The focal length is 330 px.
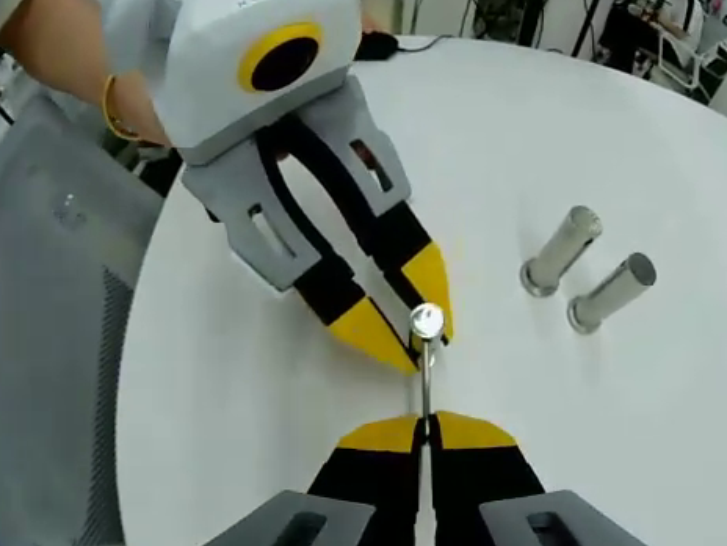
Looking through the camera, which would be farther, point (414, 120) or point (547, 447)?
point (414, 120)

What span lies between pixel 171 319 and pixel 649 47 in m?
2.36

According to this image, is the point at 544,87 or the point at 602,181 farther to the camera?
the point at 544,87

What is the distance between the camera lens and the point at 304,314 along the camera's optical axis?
0.19 metres

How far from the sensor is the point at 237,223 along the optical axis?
0.12 metres

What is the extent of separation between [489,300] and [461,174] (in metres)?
0.10

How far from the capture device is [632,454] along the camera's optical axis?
12.8 cm

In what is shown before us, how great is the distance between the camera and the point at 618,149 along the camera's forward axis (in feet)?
0.79

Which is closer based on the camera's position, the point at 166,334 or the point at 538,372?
the point at 538,372

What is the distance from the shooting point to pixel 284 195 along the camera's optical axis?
130mm

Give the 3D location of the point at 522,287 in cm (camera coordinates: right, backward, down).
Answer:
(9.6, -18.5, 0.9)

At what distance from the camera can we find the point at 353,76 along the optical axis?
12.7 cm

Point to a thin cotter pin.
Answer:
(425, 383)

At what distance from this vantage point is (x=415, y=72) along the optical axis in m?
0.30

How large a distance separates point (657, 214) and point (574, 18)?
5.887 feet

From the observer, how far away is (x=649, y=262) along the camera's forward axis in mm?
117

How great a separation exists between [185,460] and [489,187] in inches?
10.66

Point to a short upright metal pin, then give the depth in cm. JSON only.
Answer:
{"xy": [428, 322], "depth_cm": 11.7}

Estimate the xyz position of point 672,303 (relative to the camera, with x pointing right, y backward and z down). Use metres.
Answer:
(0.226, -0.166, 0.025)
